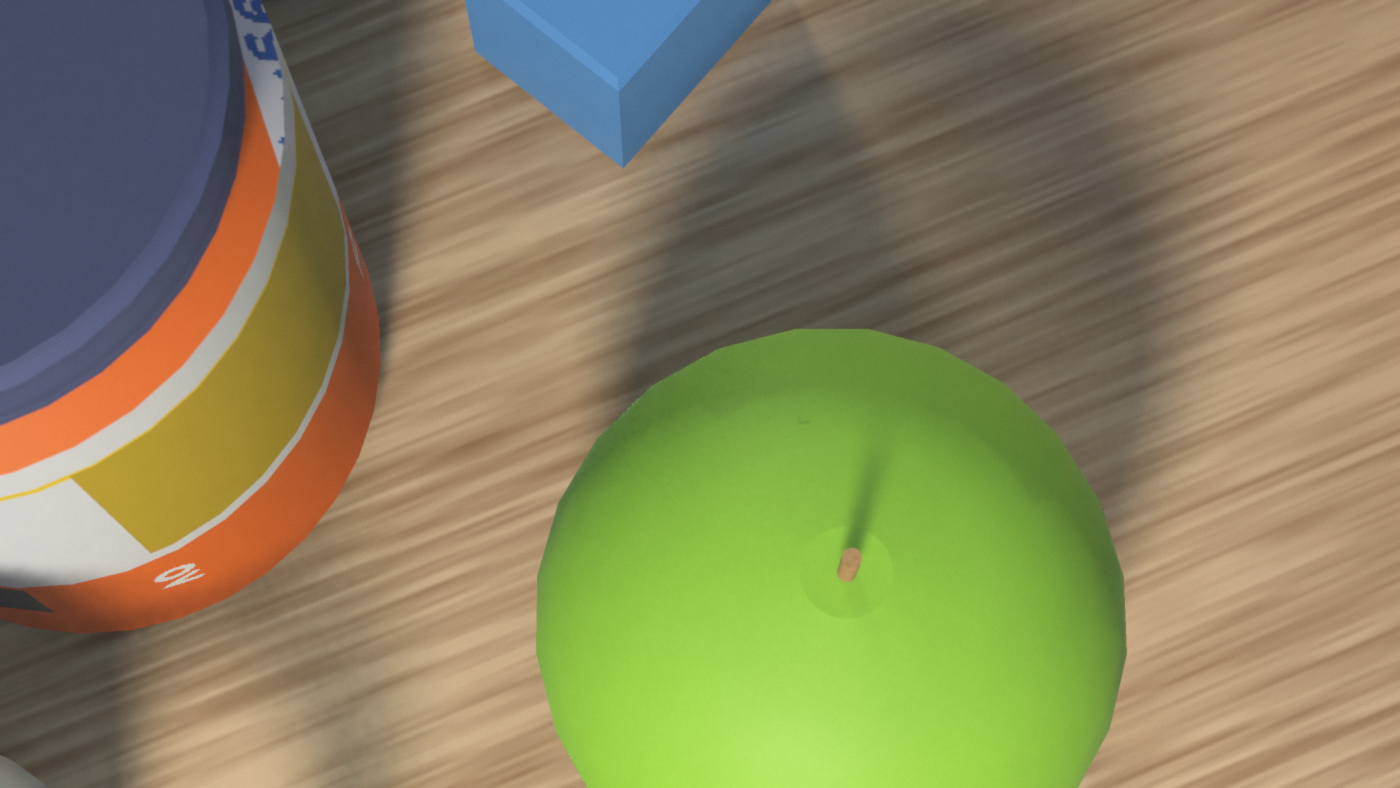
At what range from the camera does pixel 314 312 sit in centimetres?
34.4

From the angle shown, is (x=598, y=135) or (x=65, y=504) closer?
(x=65, y=504)

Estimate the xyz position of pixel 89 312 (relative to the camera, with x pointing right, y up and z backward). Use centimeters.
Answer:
(-6.7, 0.9, -28.2)

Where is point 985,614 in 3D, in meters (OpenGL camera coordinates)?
(0.037, -0.028, -0.332)

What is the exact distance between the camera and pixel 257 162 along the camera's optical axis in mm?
305

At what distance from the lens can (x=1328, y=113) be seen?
0.427 metres

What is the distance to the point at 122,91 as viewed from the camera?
288mm

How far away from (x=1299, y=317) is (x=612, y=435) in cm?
12.7

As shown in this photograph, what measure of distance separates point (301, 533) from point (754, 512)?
94 millimetres

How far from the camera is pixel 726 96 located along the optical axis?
1.401 feet

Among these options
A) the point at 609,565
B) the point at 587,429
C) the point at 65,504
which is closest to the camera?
the point at 65,504

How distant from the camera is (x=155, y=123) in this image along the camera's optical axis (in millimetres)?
287

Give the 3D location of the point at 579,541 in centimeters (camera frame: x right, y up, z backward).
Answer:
(-1.6, -2.0, -34.8)

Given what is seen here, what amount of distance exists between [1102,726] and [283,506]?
0.122 meters

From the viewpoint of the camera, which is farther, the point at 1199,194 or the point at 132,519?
the point at 1199,194

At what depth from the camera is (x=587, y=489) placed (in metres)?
0.353

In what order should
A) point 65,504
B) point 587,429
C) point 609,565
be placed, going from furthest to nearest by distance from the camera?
point 587,429
point 609,565
point 65,504

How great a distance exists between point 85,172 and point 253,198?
2.4 cm

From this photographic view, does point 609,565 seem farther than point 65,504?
Yes

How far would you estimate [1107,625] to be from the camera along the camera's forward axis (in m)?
0.348

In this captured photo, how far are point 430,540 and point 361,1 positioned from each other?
0.303 feet

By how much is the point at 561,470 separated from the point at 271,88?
0.118 metres

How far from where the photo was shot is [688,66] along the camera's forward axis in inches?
16.27
